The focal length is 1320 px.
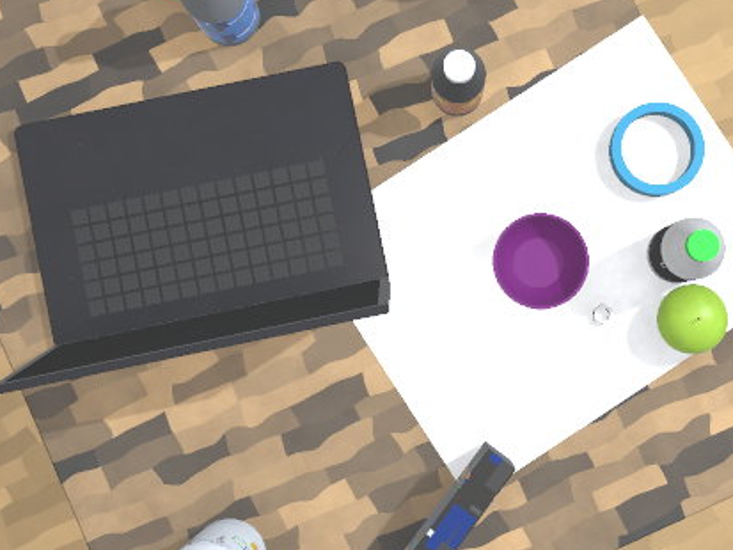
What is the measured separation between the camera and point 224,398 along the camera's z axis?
1.376m

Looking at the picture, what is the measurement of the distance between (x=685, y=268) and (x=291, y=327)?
15.07 inches

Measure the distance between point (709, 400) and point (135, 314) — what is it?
59.6 centimetres

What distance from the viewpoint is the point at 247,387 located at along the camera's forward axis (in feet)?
4.512

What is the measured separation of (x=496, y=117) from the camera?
1372mm

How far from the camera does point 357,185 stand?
4.478 ft

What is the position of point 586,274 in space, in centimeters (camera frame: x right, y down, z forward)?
(22.1, -0.1, 132.0)

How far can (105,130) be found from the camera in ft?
4.531

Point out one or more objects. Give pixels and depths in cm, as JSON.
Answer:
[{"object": "box", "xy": [444, 531], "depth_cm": 126.8}]

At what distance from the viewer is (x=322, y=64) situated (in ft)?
4.506

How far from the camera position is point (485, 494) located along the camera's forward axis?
1267 mm

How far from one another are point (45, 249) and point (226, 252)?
0.185 m

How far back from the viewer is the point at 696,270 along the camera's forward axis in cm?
124.1

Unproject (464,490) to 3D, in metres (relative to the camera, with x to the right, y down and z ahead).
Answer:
(0.094, 0.207, 1.269)

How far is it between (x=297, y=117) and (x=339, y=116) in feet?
0.144
